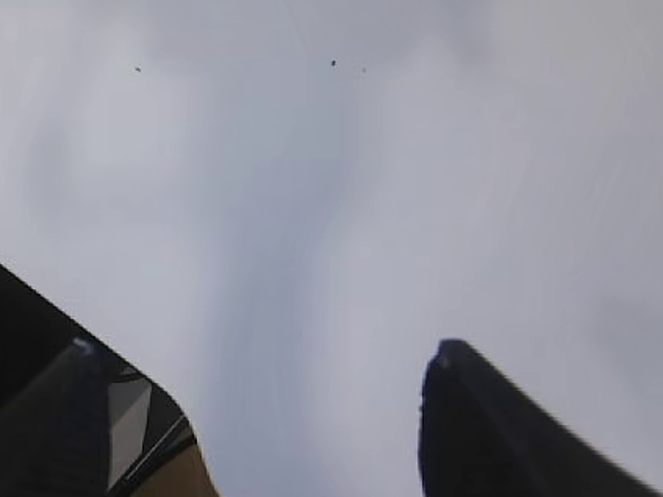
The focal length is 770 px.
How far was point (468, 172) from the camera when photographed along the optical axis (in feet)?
1.093

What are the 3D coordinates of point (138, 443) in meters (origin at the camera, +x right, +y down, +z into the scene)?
(-0.231, 0.233, 0.920)

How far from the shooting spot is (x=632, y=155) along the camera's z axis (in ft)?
1.108

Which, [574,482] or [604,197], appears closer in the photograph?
[574,482]

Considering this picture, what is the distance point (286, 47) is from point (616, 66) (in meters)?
0.139

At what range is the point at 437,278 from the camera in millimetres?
338

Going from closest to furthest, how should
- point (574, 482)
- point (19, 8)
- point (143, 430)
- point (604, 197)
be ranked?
1. point (574, 482)
2. point (19, 8)
3. point (604, 197)
4. point (143, 430)

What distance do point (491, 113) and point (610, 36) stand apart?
0.058 m

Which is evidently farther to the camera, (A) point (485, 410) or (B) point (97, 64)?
(B) point (97, 64)

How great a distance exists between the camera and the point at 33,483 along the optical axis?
83 mm

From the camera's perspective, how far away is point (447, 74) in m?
0.327

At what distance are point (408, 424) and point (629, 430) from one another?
0.095 metres

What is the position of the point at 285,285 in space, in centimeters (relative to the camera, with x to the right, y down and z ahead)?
(-2.0, 1.6, 33.4)

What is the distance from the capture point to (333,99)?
12.79 inches

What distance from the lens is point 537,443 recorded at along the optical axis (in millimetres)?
90

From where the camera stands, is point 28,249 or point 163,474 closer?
point 28,249

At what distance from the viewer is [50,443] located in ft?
0.291

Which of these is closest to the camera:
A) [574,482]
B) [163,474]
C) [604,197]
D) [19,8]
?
[574,482]

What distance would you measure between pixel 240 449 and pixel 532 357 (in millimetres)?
134

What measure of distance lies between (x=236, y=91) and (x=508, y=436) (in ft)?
0.832

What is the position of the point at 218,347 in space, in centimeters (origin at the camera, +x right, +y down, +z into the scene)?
(-5.0, 4.3, 33.5)

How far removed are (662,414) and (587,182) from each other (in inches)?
4.21

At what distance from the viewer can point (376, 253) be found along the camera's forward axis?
0.335 m
